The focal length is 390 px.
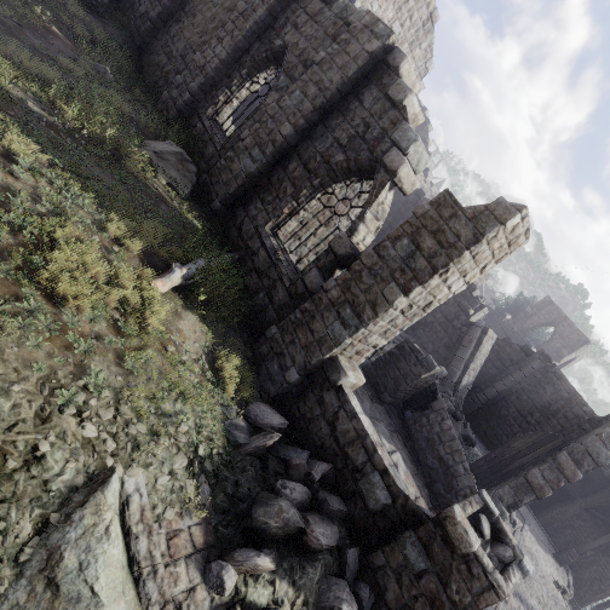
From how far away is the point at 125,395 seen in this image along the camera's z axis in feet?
16.9

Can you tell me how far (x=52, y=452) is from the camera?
415 cm

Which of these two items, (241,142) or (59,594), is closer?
(59,594)

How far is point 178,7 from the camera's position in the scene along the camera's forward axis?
615 inches

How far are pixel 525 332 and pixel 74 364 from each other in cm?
4103

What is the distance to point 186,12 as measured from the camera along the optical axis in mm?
15173

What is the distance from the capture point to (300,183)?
970 cm

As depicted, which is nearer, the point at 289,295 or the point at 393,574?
the point at 393,574

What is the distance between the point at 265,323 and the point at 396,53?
6.77 meters

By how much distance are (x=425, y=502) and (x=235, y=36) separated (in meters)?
14.4

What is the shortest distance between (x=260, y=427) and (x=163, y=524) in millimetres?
2491

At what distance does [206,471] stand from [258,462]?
97 cm

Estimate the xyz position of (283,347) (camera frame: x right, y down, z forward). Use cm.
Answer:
(-42, 94, 822)

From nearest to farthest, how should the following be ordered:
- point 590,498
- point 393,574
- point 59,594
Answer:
point 59,594, point 393,574, point 590,498

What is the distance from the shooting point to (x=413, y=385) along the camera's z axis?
38.4ft

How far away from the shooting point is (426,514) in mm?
6017

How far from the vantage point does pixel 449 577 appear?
534cm

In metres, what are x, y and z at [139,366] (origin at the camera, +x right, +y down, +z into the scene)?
(-2.33, 0.90, 5.67)

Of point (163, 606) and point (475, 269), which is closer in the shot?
point (163, 606)

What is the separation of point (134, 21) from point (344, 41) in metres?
11.1

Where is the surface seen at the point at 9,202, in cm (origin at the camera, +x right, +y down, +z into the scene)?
(-388, -131, 555)

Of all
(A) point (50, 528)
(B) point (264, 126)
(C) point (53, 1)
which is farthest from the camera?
(C) point (53, 1)

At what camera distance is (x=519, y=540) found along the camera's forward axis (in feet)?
55.1
